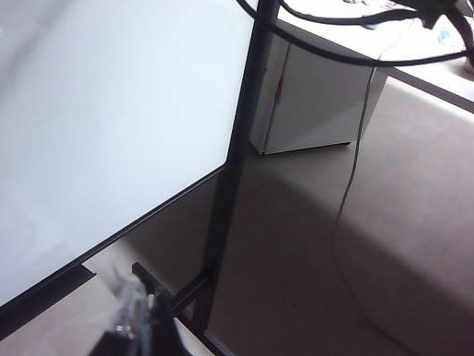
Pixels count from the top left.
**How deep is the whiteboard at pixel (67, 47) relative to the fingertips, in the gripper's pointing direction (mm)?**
326 mm

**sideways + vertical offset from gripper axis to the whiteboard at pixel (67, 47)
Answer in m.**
Left 0.108 m / down 0.041 m

